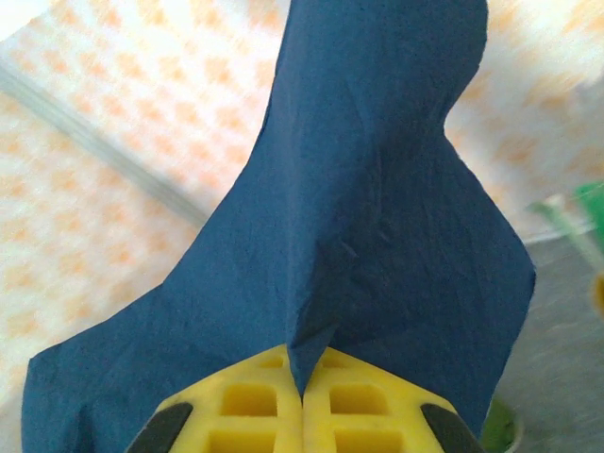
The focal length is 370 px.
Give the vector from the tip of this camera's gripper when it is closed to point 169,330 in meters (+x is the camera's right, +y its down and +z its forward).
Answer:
(-0.045, 0.000, 0.027)

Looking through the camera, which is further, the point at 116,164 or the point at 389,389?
the point at 116,164

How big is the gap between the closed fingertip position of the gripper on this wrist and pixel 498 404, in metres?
0.439

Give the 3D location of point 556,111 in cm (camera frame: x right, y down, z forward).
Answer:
(31.1, -13.8, 45.3)

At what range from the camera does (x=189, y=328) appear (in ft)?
0.394

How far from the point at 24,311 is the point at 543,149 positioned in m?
0.945

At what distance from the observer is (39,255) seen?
2.481 ft

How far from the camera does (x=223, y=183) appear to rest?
0.851m

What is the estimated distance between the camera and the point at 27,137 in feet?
2.616

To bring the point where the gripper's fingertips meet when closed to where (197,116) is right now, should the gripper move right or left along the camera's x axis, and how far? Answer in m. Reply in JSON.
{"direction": "left", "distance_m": 0.208}

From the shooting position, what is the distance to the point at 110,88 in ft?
2.407

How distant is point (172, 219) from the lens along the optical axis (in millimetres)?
948

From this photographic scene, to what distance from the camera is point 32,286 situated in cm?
73.7

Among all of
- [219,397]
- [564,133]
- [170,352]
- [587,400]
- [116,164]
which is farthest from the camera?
[116,164]

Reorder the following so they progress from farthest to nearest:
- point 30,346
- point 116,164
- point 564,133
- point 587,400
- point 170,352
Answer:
point 116,164, point 30,346, point 564,133, point 587,400, point 170,352

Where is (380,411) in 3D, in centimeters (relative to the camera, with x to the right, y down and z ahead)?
(1.4, 3.6, 6.9)

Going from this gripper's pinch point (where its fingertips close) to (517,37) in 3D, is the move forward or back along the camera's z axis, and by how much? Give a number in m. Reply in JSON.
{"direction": "forward", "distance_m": 0.313}

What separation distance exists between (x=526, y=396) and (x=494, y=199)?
0.956ft

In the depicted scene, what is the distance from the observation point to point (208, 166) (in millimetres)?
822

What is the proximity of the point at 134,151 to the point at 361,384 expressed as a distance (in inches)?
36.81

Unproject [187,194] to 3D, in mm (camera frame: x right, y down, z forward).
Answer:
(-306, -74, 951)

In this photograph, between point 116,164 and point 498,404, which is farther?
point 116,164

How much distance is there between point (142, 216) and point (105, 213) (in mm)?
82

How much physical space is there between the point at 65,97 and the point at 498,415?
984mm

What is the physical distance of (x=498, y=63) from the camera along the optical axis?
0.435m

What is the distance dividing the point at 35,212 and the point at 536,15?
92.3 centimetres

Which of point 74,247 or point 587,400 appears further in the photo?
point 74,247
